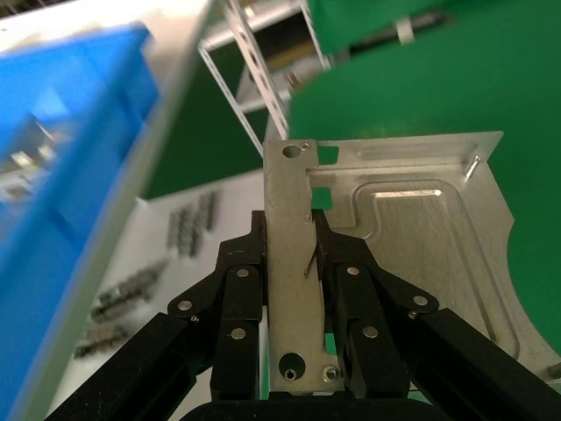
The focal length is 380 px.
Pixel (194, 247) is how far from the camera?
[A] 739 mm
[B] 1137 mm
A
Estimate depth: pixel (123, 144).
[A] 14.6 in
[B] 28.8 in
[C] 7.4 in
A
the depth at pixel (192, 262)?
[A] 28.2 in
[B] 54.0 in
A
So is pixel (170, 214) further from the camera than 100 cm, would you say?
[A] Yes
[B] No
B
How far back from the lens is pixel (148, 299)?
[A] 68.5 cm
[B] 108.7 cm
A
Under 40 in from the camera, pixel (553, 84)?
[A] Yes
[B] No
A
